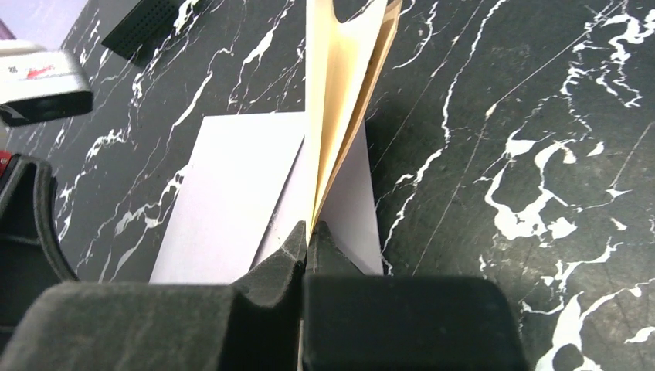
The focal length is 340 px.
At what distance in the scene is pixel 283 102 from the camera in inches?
7.93

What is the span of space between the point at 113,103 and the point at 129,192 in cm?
11.3

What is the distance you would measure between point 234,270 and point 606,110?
178mm

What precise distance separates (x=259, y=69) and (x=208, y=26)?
8.9 cm

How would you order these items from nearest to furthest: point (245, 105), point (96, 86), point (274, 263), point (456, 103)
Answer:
1. point (274, 263)
2. point (456, 103)
3. point (245, 105)
4. point (96, 86)

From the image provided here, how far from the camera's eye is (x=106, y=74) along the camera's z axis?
342mm

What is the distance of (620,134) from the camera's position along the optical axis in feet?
0.375

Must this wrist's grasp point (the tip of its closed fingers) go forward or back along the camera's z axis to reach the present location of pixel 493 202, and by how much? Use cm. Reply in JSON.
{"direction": "back", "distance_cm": 2.1}

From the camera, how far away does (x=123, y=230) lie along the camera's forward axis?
0.800 ft

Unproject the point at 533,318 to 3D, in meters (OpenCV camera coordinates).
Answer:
(0.069, 0.043, 0.111)

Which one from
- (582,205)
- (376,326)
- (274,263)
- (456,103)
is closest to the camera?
(376,326)

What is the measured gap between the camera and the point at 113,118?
30.5 cm

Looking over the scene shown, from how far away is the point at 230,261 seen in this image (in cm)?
18.3

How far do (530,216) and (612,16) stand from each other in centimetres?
8.4

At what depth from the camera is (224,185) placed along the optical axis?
204 mm

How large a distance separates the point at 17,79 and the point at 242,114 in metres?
0.112

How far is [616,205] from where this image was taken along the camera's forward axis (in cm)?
10.9

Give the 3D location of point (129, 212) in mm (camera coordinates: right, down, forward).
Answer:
(-148, 18, 247)

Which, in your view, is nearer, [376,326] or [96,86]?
[376,326]

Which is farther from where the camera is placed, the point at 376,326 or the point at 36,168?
the point at 36,168

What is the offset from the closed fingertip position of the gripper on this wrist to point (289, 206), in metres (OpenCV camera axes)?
(-0.012, -0.008, 0.025)

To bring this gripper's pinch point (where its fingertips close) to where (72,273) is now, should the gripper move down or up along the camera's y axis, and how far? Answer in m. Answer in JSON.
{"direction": "down", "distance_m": 0.025}

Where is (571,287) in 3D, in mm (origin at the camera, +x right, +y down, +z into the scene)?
(80, 32, 109)

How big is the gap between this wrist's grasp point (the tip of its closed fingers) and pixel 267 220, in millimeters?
39

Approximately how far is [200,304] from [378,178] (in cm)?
12.9

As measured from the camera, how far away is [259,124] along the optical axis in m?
0.205

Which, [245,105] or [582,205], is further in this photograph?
[245,105]
